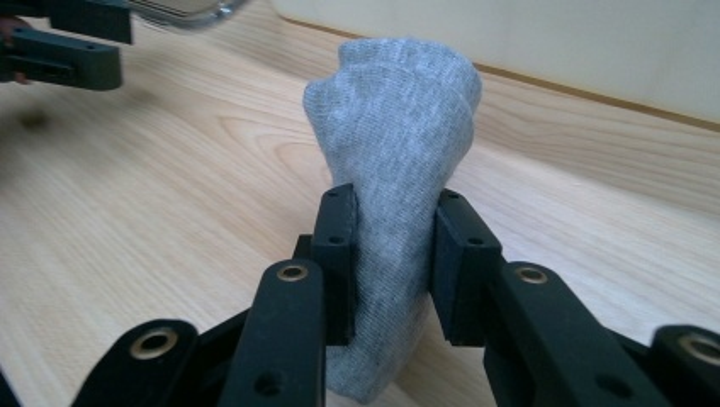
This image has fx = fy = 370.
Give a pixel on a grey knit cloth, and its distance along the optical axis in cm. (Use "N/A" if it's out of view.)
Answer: 391,143, 9.2cm
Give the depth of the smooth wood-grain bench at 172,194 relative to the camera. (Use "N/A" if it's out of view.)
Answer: Looks like 17.7cm.
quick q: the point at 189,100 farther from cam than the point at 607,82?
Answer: Yes
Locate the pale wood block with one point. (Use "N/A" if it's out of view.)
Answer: N/A
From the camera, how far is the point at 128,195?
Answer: That's 18.3cm.
